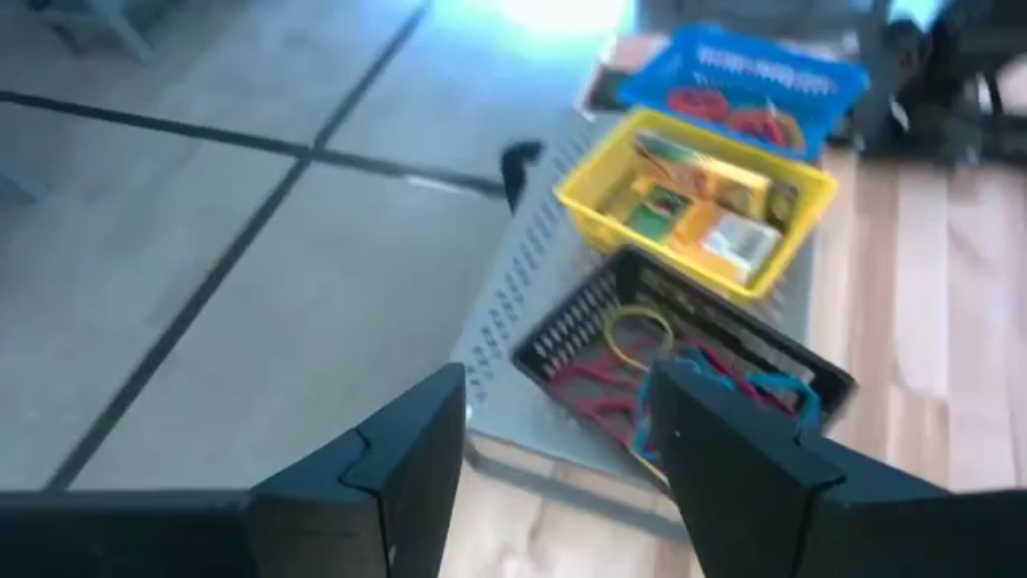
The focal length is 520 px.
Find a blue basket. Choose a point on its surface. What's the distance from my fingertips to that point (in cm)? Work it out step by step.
Where the fingertips would meet: pixel (564, 384), depth ≈ 11.0 cm
Blue basket: pixel (761, 74), depth ≈ 43.2 cm
Forward = object depth - fingertip depth = 43.2 - 11.0 = 32.2 cm
Right of the fingertips ≈ 19.5 cm
Down from the fingertips ≈ -20.3 cm
Total distance = √(forward² + right² + down²) = √(32.2² + 19.5² + (-20.3)²) = 42.8 cm
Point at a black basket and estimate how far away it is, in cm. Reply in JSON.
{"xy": [633, 280], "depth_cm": 35.3}
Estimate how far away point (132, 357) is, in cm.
169.9
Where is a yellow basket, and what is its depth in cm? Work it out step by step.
Position in the image: (600, 170)
Edges: (583, 162), (801, 243)
Size in pixels = √((801 - 583)² + (243 - 162)²) = 233 px
Actual size ≈ 15.6 cm
Distance = focal length · actual size / size in pixels = 520 · 15.6 / 233 = 34.8 cm
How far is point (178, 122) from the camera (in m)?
2.392
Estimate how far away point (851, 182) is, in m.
0.590
